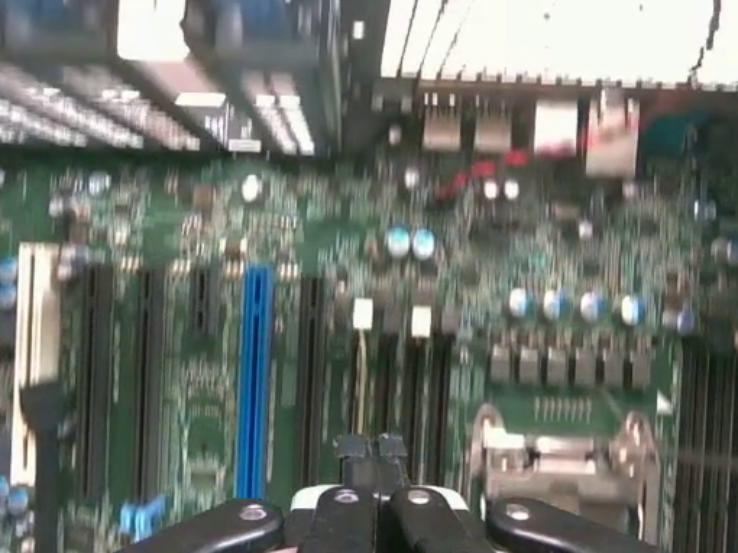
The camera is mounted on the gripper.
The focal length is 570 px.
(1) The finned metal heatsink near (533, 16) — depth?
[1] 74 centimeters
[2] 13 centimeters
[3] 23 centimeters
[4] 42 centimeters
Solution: 2
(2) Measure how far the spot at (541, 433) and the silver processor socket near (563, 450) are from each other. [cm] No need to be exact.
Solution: 1 centimeter.
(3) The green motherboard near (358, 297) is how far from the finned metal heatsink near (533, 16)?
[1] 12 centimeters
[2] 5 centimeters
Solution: 1
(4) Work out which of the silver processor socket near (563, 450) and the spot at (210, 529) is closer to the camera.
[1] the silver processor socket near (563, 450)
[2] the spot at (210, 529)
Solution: 2
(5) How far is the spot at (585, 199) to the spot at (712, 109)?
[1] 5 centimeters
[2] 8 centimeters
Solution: 1
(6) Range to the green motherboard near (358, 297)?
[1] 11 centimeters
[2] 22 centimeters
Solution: 2
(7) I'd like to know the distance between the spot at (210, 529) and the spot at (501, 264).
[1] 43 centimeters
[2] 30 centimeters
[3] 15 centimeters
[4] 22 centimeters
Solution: 3
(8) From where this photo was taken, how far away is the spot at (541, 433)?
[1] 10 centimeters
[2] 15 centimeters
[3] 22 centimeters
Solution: 3
